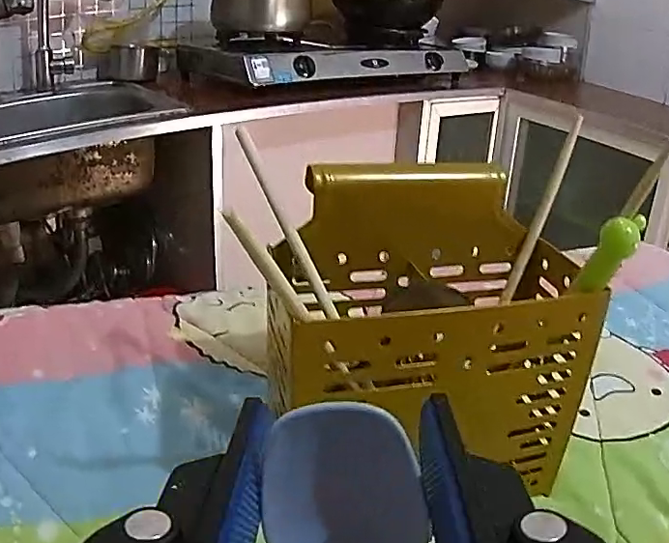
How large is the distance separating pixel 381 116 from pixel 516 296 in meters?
1.177

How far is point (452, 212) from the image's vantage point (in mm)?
306

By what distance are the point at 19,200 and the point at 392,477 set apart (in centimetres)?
107.7

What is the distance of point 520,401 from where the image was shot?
0.275m

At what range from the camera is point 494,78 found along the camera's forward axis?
5.733 feet

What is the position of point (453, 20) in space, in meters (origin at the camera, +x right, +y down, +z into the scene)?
(0.451, -0.952, 2.101)

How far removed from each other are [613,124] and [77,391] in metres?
1.429

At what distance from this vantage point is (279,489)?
0.347ft

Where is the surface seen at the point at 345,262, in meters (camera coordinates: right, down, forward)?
(0.006, -0.005, 0.304)

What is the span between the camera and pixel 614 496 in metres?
0.302

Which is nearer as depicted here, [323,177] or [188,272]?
[323,177]

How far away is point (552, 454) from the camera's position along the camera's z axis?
29.9cm

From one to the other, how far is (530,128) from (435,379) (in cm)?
150.3

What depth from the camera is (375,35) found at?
1513mm

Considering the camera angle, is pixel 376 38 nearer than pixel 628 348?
No

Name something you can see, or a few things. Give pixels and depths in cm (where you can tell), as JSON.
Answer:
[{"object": "sink", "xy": [52, 117]}, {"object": "green-topped utensil", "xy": [610, 253], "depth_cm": 24.3}, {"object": "pot", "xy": [262, 2], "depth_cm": 125.7}, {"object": "yellow perforated utensil caddy", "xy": [434, 345], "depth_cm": 24.4}, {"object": "blue spoon", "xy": [345, 504], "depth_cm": 10.5}]

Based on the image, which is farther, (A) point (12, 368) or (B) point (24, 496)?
(A) point (12, 368)

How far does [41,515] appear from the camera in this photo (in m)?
0.267
